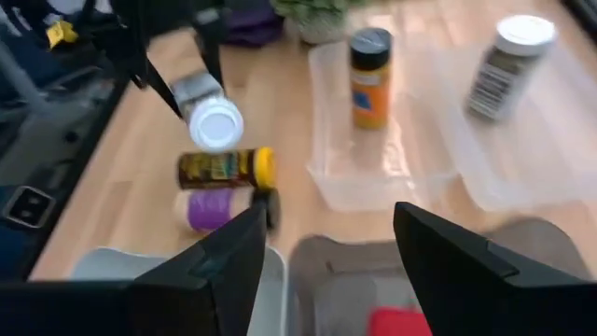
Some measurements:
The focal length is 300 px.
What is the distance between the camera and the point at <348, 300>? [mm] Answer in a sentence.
The estimated depth of the point at <348, 300> from the camera is 291 mm.

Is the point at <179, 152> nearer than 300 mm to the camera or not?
no

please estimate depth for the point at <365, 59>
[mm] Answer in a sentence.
The depth of the point at <365, 59> is 322 mm.

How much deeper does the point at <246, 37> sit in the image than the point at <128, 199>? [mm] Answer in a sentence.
Seen from the camera, the point at <246, 37> lies further off than the point at <128, 199> by about 140 mm.

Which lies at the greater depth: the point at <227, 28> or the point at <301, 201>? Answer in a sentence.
Of the point at <227, 28> and the point at <301, 201>, the one with the larger depth is the point at <301, 201>.

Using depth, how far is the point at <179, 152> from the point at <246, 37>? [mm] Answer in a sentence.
In the real scene, the point at <179, 152> and the point at <246, 37> are separated by 254 mm, point to point.

